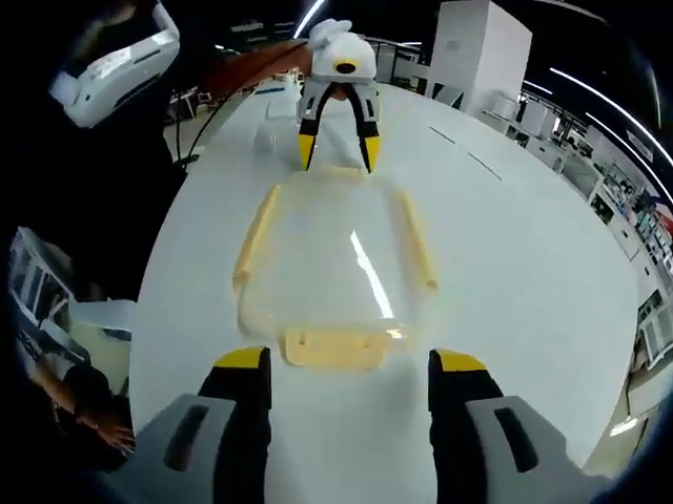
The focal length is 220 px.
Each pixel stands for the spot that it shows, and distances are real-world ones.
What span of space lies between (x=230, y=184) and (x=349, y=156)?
186mm

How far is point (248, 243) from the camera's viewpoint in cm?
19.5

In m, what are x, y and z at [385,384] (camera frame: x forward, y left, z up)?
(0.125, -0.024, -0.083)

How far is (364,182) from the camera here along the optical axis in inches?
10.92

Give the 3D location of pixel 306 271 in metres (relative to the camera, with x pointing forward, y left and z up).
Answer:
(0.180, 0.034, -0.013)

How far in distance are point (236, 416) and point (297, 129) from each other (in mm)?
499

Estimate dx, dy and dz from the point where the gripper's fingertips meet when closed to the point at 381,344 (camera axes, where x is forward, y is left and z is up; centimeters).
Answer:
(1.6, -1.1, -0.6)

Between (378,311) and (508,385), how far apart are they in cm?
12.8

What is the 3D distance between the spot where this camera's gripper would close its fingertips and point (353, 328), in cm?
2.5

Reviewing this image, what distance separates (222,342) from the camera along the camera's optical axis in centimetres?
13.3

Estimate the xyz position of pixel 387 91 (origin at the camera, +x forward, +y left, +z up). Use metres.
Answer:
(1.099, -0.247, 1.035)

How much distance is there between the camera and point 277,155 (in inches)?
12.68

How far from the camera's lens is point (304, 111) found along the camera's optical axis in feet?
0.77

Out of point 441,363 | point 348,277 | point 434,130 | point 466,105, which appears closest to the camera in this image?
point 441,363

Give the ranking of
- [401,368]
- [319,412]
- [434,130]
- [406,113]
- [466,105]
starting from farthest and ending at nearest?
[466,105], [406,113], [434,130], [401,368], [319,412]

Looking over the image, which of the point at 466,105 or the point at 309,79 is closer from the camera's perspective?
the point at 309,79

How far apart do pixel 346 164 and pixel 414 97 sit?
123.5 centimetres

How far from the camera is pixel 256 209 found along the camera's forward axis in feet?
0.75

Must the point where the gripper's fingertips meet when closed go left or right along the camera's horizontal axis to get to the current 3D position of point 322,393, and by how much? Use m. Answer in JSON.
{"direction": "left", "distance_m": 0.028}

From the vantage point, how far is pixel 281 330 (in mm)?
145

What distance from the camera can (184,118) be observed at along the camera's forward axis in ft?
11.35

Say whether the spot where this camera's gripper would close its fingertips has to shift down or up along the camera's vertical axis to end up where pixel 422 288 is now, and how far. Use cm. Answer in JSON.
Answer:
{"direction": "up", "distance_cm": 2.9}

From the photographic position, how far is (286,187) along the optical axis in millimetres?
259

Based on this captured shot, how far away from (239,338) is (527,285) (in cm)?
28.1

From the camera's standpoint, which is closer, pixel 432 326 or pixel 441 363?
pixel 441 363

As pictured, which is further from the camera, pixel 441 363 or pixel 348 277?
pixel 348 277

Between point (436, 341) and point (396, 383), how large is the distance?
0.145ft
